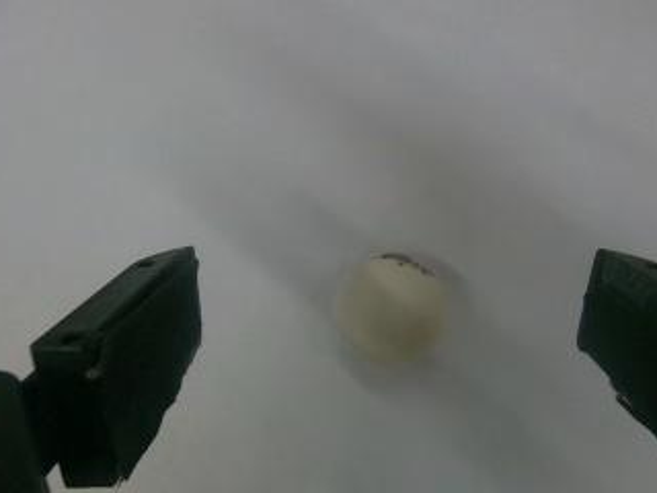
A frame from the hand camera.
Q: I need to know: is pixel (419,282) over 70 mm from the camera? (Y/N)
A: Y
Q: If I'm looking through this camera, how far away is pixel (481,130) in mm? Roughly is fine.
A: Around 185 mm.
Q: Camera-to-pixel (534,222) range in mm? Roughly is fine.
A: Around 177 mm.
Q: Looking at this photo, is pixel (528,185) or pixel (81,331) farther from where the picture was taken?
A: Pixel (528,185) is further away.
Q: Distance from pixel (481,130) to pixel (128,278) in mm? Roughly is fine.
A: 156 mm or so.
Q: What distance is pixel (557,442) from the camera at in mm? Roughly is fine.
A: About 163 mm from the camera.
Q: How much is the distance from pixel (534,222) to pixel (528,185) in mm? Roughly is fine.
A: Looks like 16 mm.
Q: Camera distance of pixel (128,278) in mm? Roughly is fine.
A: Maybe 77 mm.
